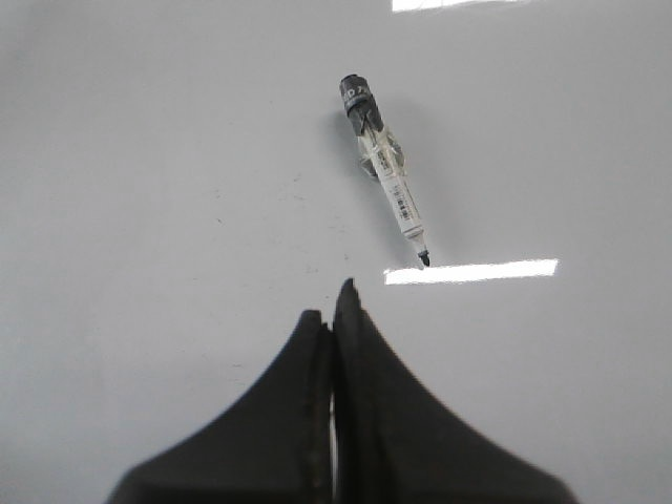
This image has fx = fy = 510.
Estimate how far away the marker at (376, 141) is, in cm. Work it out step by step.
True size ≈ 11.5 cm
Opposite edges: (354, 74), (409, 240)
Apparent size = √((409 - 354)² + (240 - 74)²) = 175 px
Distance from the camera = focal length × true size / apparent size = 510 × 11.5 / 175 = 33.5 cm
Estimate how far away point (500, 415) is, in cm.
33.5
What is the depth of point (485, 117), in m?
0.368
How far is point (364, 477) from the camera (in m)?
0.071
